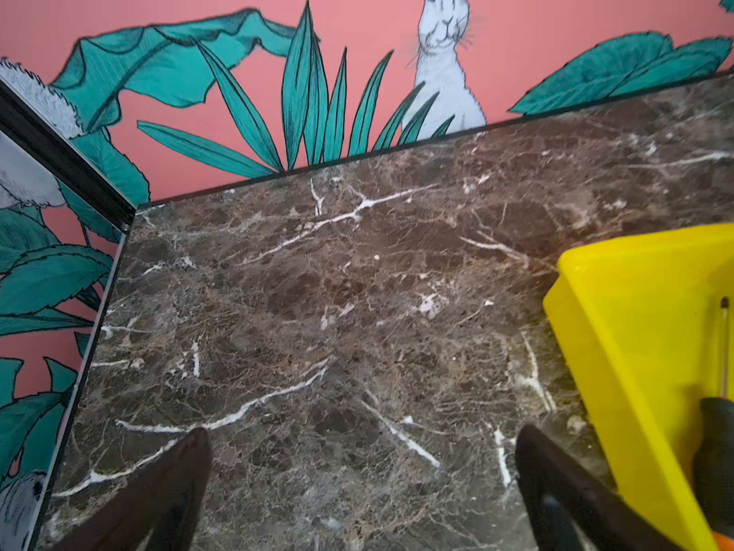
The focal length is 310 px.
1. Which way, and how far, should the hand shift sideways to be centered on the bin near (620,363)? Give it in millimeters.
It's 182 mm to the right.
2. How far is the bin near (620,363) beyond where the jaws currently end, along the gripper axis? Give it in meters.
About 0.10 m, forward only.
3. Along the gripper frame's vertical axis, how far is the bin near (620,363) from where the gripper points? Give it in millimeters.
Move the gripper 64 mm down.
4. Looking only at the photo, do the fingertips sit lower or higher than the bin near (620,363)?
In the photo, the fingertips appear lower than the bin near (620,363).
